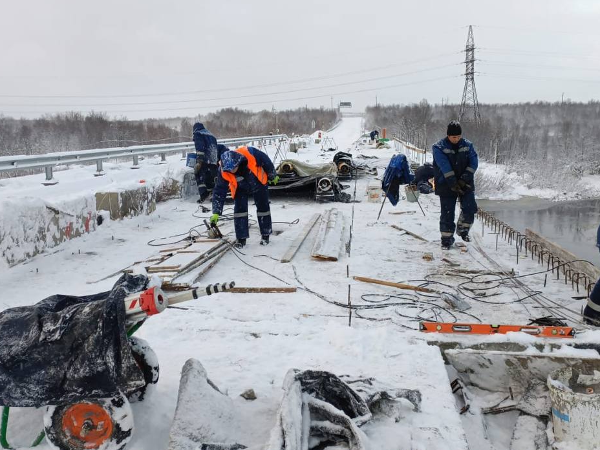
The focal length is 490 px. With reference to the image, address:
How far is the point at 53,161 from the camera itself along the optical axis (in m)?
8.80

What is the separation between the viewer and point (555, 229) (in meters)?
17.5

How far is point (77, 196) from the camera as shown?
25.6 feet

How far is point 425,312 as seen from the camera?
5.13 m

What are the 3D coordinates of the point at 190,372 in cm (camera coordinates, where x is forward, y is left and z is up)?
(289, 65, -88)

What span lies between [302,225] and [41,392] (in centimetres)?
743

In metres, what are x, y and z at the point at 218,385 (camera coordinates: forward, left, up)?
(3.23, 0.54, -1.07)

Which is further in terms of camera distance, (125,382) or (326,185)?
(326,185)

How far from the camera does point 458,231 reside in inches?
318

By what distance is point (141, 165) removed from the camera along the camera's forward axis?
43.8 feet

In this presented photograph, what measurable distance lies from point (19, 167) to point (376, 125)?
52263mm

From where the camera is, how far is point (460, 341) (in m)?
3.99

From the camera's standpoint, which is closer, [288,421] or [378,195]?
[288,421]

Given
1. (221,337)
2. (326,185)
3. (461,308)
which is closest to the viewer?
(221,337)

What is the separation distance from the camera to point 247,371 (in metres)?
3.47

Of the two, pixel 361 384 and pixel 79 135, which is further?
pixel 79 135

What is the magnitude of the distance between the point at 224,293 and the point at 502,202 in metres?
23.1

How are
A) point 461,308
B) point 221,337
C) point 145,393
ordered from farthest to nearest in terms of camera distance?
point 461,308 > point 221,337 > point 145,393

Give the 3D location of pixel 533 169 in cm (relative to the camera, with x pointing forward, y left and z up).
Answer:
(3309, -1578, 378)

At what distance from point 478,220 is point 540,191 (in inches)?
774

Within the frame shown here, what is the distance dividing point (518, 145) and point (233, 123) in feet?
96.2

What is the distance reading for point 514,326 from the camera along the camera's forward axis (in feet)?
13.6

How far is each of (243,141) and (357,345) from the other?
53.1ft
